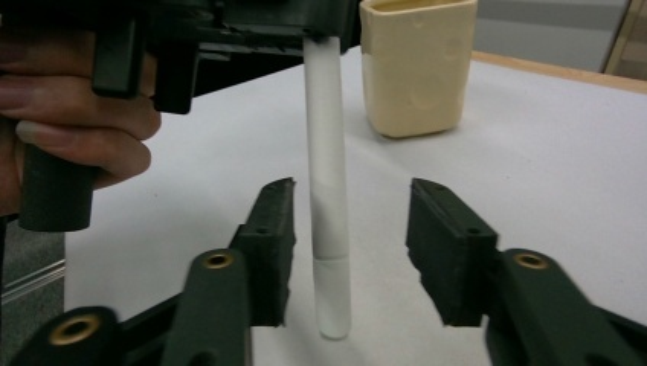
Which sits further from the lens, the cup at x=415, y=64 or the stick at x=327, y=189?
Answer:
cup
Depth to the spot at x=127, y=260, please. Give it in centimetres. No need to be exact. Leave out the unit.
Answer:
22
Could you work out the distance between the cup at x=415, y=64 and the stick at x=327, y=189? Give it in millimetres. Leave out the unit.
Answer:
191
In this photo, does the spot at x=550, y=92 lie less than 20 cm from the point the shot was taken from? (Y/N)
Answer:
N.
